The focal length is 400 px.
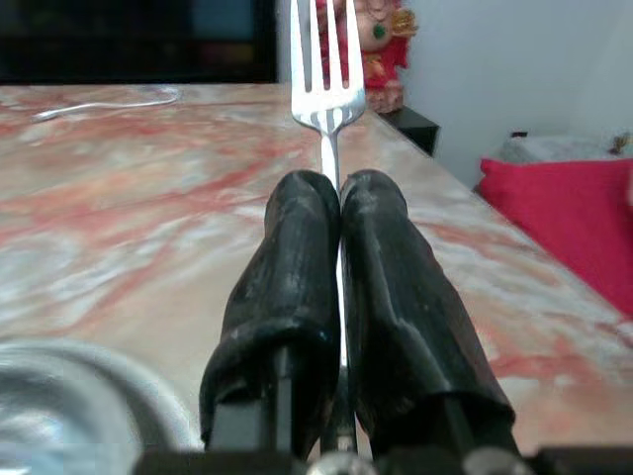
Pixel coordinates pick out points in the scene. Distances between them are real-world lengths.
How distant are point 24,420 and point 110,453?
0.127 ft

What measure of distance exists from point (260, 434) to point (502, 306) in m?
0.24

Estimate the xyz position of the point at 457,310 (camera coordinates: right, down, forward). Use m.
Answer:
(0.027, 0.014, 0.073)

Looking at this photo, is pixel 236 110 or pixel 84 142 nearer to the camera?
pixel 84 142

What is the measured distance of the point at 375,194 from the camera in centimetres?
8.9

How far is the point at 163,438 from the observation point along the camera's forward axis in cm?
15.0

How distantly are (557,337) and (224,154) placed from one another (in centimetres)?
35.3

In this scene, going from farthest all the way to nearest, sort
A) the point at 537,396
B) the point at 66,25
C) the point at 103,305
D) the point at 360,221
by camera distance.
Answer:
the point at 66,25
the point at 103,305
the point at 537,396
the point at 360,221

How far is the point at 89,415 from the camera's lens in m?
0.14

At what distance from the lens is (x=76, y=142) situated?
0.46m

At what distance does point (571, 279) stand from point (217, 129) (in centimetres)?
42.1

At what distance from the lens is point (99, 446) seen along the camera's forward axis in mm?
134

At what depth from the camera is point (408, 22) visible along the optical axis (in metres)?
1.03

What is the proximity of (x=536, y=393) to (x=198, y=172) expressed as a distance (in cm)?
33.6

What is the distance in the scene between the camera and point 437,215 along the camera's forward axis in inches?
13.90

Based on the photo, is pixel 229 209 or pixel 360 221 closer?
pixel 360 221

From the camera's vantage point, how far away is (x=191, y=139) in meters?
0.48

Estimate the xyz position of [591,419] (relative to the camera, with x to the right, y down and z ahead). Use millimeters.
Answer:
(140, 91, 194)

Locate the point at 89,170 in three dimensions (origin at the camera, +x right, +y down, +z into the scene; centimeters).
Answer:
(-22.5, -6.6, 39.8)

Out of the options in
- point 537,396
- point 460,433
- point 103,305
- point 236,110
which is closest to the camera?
point 460,433

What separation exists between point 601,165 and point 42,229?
95.6cm

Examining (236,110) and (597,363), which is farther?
(236,110)

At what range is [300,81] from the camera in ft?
0.41
